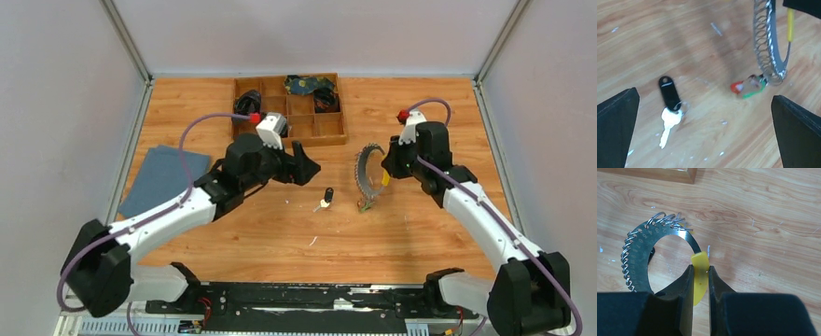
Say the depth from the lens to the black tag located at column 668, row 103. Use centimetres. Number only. 32.8
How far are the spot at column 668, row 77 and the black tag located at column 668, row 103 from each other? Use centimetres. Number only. 3.4
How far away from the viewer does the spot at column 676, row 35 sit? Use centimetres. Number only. 35.6
